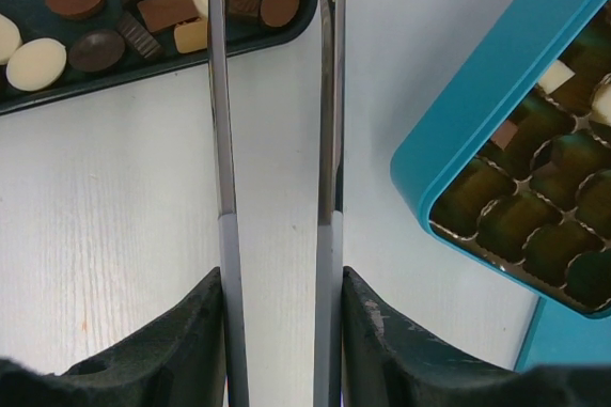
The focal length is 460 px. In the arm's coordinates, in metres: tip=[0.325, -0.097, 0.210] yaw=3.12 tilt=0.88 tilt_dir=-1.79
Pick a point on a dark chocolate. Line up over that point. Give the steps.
Dark chocolate: at (132, 30)
Where the gripper would land: (225, 239)
Error right in the image ≈ -0.061 m
Error up in the image ≈ 0.139 m
Image right, in the arm's axes = (cos(yaw), sin(yaw)) = (cos(3.12), sin(3.12)) = (-1.000, 0.022)
Image up, in the arm's axes = (-sin(yaw), cos(yaw)) = (-0.022, -1.000)
Move = error right × image right + error up × image up = -0.061 × (-1.000, 0.022) + 0.139 × (-0.022, -1.000) = (0.058, -0.140) m
Goal = tip + move = (0.325, -0.097) + (0.058, -0.140) = (0.383, -0.237) m
Length of the move = √(0.058² + (-0.140)²) = 0.152 m
Lined up before the move (within 0.02 m)? 0.152 ≥ 0.02, so no
